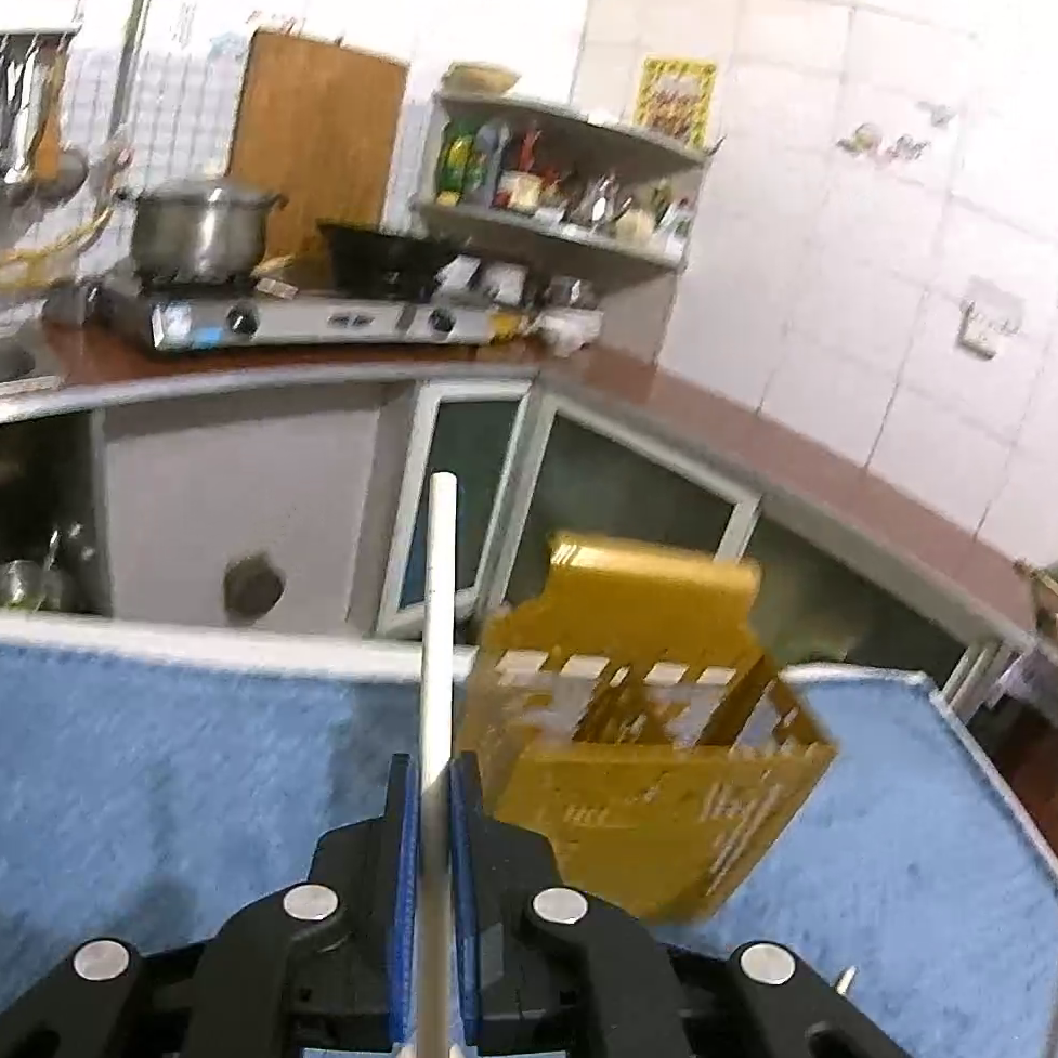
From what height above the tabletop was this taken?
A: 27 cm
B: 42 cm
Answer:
A: 27 cm
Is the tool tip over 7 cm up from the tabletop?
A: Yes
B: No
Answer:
A: Yes
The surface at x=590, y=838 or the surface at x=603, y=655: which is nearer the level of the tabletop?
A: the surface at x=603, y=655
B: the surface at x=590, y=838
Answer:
B: the surface at x=590, y=838
